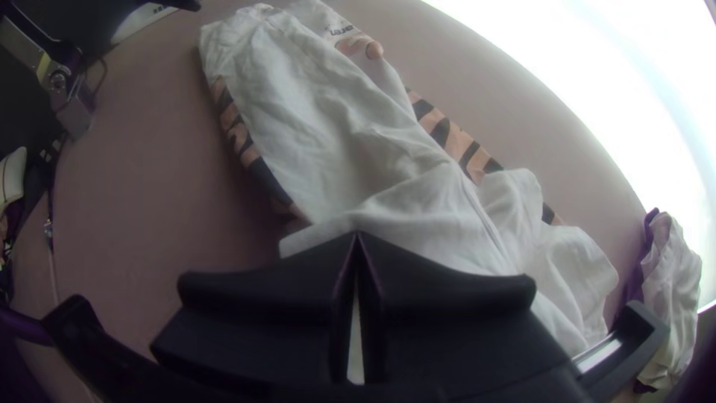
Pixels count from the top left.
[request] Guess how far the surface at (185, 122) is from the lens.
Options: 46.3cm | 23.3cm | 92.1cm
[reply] 23.3cm
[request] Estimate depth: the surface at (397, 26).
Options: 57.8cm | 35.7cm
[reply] 35.7cm
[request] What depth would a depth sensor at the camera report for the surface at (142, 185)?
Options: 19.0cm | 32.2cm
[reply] 19.0cm
